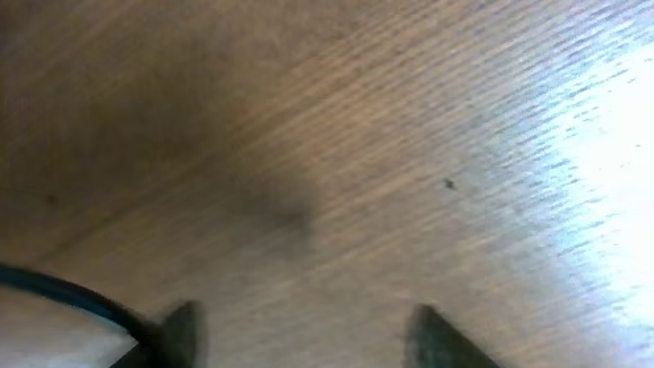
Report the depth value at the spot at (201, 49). ~111 mm
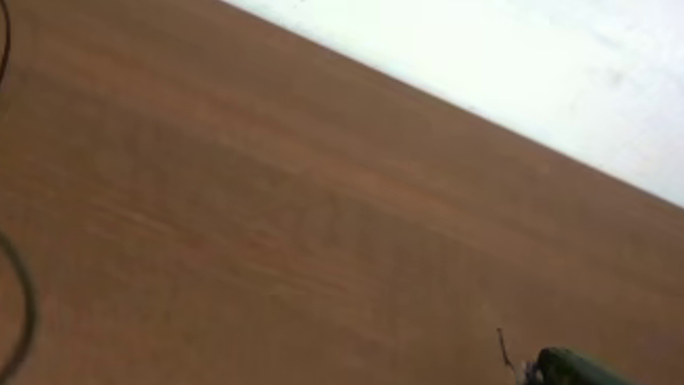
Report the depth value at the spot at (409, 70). ~639 mm
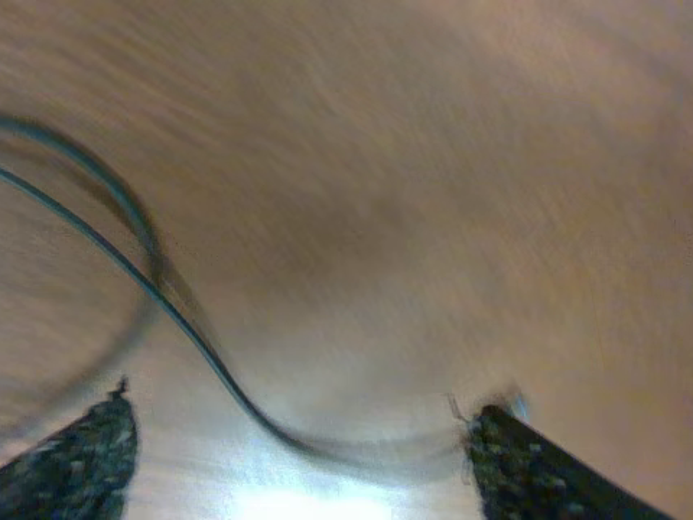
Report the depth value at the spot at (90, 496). ~77 mm
